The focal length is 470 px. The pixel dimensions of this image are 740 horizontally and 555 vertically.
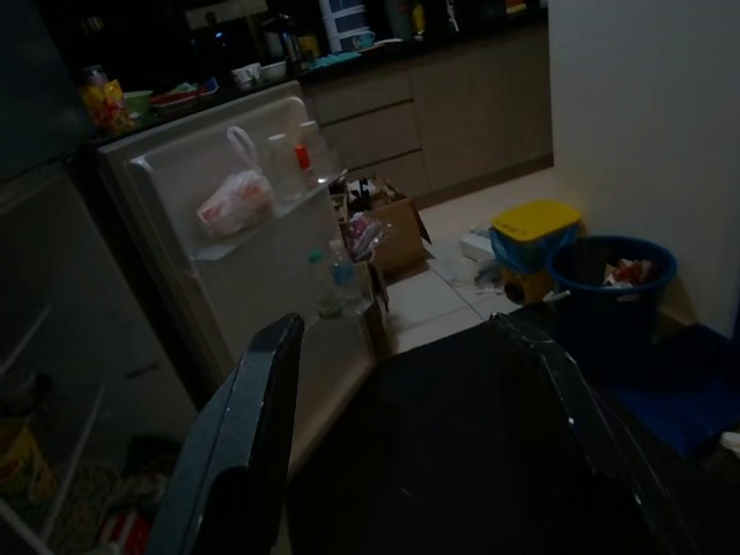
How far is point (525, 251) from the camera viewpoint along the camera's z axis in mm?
1454

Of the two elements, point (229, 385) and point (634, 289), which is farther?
point (634, 289)

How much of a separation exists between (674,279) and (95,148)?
129.4 centimetres

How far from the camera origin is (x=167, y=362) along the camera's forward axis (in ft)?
2.687

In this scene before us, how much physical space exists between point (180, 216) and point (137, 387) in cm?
31.1

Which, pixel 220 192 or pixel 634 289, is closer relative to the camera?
pixel 220 192

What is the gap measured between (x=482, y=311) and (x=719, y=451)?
0.786 m

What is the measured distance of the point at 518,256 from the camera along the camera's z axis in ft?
4.889

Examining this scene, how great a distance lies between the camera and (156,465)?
2.806 ft

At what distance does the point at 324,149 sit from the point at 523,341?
3.161 ft

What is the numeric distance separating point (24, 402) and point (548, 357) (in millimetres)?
895

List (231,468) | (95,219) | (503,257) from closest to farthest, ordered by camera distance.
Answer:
(231,468)
(95,219)
(503,257)

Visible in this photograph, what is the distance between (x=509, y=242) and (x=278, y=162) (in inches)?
33.87

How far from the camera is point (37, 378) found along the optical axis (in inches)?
29.70

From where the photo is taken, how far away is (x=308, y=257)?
1.011 metres

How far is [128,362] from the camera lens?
0.795 m

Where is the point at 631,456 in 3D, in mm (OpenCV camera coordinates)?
(39, 27, 71)

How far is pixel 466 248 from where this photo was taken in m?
1.945

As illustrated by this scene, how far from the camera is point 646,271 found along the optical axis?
1193 mm

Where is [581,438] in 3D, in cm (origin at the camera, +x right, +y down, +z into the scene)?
(3.2, 2.5, 7.2)

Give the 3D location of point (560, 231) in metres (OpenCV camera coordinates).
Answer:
(0.572, -0.135, 1.438)

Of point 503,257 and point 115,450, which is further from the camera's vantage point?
point 503,257

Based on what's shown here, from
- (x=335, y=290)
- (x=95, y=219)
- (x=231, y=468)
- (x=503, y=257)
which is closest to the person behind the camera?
(x=231, y=468)
